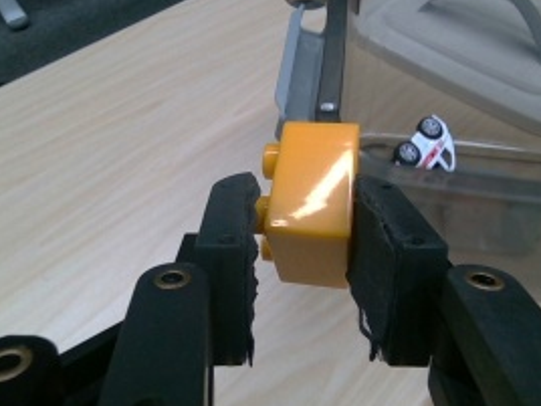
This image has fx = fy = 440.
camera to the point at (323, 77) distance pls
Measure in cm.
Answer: The depth is 20.3 cm.
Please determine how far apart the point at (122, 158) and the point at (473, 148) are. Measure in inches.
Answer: Just about 10.8 in.
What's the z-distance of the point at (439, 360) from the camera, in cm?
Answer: It's roughly 7.5 cm from the lens.
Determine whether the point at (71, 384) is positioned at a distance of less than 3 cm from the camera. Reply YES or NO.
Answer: NO
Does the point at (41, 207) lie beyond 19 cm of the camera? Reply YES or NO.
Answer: YES
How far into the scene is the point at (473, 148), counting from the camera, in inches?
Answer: 13.5 in or so.
